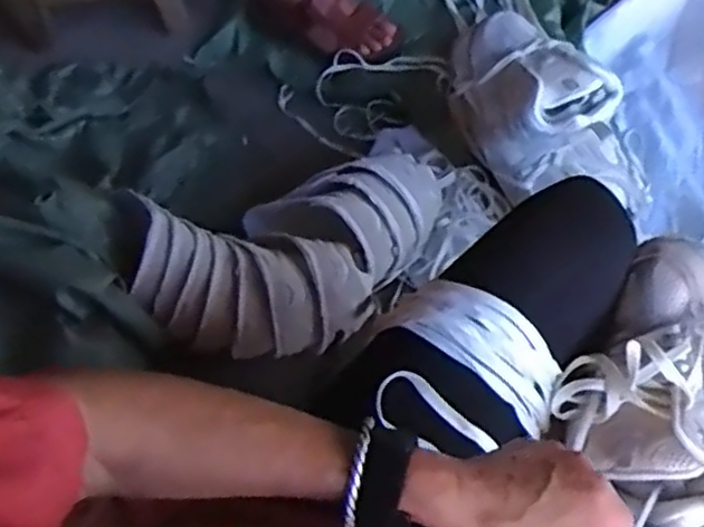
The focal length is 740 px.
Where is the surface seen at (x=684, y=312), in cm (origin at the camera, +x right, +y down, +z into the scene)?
(25.2, 3.7, 56.4)

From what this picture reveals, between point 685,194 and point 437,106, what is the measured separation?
16.63 inches

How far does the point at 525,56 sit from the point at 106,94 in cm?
91.3

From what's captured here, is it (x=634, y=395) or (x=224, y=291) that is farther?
(x=224, y=291)

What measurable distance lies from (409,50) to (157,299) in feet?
2.319

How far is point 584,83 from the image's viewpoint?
95.2 cm

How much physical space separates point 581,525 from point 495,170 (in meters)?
0.759

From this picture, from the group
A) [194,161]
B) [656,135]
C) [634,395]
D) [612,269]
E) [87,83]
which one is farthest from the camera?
[87,83]

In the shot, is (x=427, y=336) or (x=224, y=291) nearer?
(x=427, y=336)

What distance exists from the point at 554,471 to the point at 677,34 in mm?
1232

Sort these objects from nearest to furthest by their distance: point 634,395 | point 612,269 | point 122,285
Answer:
1. point 634,395
2. point 612,269
3. point 122,285

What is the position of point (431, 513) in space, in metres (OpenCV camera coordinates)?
(0.041, 0.128, 0.383)

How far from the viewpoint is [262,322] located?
3.375 feet

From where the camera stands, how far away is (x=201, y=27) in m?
1.613

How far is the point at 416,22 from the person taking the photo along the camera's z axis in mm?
1491

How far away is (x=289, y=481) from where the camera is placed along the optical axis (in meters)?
0.390

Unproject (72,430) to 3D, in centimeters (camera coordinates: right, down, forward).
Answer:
(-13.8, 8.2, 36.6)

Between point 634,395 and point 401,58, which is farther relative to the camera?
point 401,58

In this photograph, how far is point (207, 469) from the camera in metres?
0.390

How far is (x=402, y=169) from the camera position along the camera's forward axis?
110.7 cm

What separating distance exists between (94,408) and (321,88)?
1.079 m

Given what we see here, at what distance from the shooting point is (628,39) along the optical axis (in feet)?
4.358

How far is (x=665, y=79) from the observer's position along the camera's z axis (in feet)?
4.173
